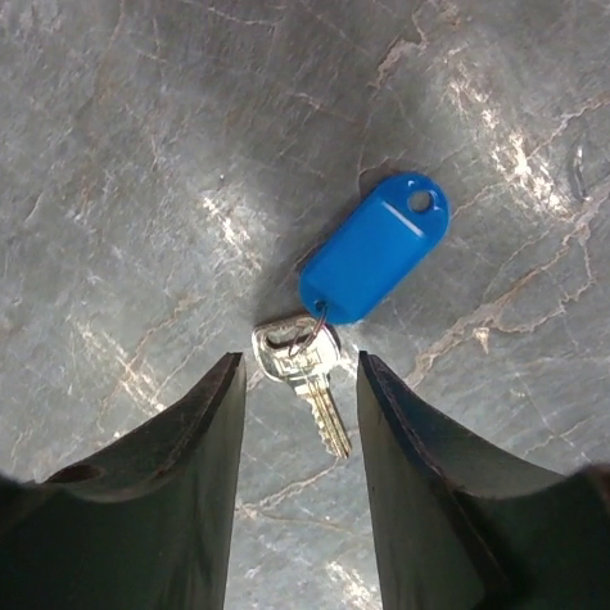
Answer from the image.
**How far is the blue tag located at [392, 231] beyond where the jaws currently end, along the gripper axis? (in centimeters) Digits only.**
2.5

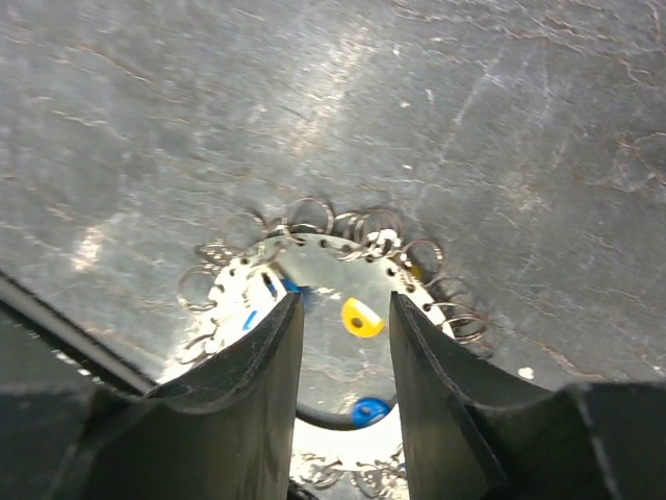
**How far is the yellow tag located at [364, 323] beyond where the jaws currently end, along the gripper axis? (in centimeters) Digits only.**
3.3

